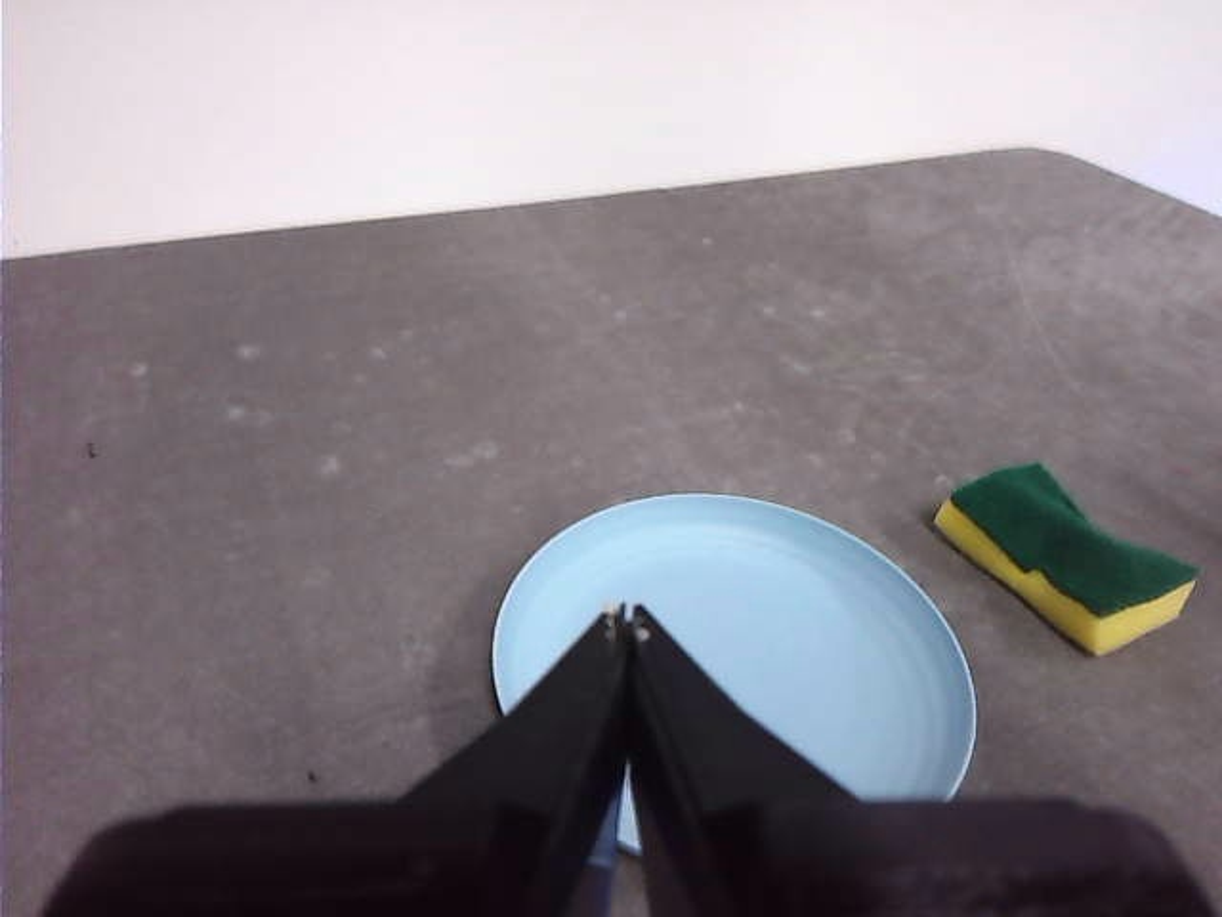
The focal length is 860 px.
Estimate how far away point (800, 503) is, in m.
0.499
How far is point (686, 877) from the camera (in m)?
0.081
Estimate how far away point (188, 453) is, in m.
0.490
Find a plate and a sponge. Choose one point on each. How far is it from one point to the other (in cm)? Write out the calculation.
Plate: pixel (821, 639), depth ≈ 40.9 cm
Sponge: pixel (1104, 591), depth ≈ 41.0 cm
Gap across the image ≈ 13.4 cm
Depth gap = 41.0 − 40.9 = 0.1 cm
Total distance = √(gap across the image² + depth gap²) = √(13.4² + 0.1²) = 13.4 cm
